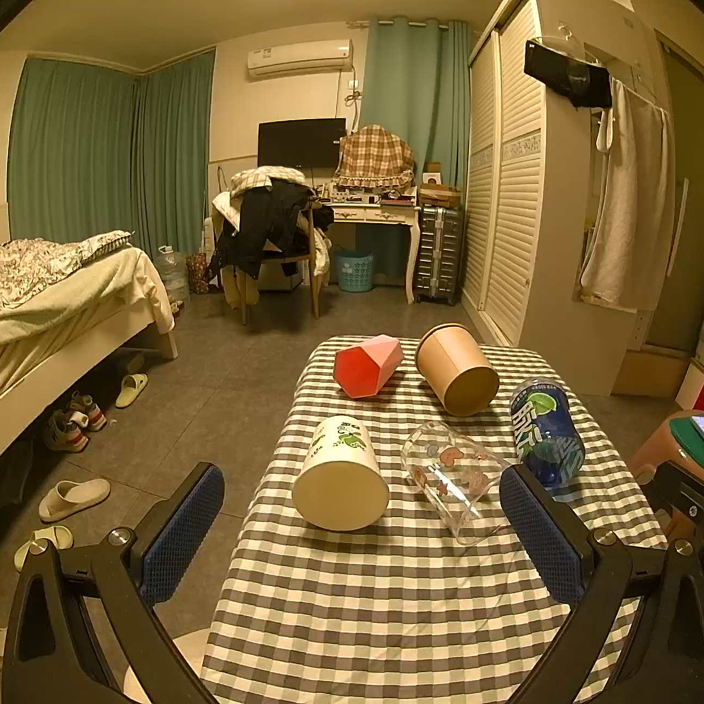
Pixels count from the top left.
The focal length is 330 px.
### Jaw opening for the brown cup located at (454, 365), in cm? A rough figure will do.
Roughly 7 cm.

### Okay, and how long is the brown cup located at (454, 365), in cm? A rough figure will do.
Roughly 12 cm.

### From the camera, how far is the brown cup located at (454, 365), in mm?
Roughly 363 mm.

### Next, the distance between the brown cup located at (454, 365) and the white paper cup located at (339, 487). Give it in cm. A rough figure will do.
Roughly 20 cm.

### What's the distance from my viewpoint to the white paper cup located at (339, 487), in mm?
Roughly 228 mm.

